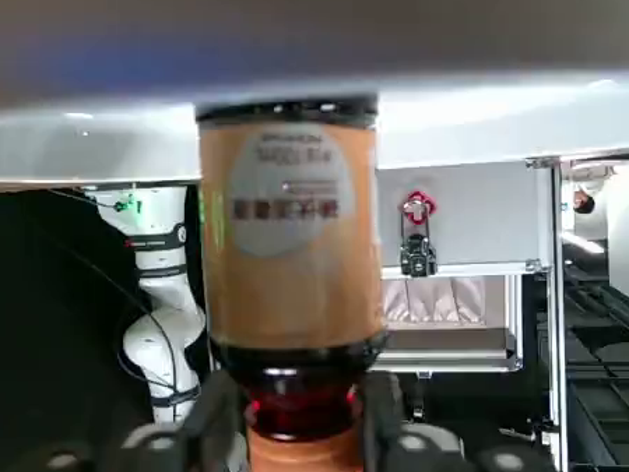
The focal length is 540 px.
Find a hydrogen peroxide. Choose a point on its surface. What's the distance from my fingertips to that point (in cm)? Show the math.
Where the fingertips would meet: at (303, 397), depth ≈ 15.6 cm
Hydrogen peroxide: at (291, 240), depth ≈ 11.3 cm
Forward = object depth - fingertip depth = 11.3 - 15.6 = -4.3 cm
Right of the fingertips ≈ 0.0 cm
Down from the fingertips ≈ -4.7 cm
Distance = √(forward² + right² + down²) = √((-4.3)² + 0.0² + (-4.7)²) = 6.4 cm
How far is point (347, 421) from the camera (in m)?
0.127
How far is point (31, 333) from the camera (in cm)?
101.7
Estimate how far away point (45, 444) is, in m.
1.021
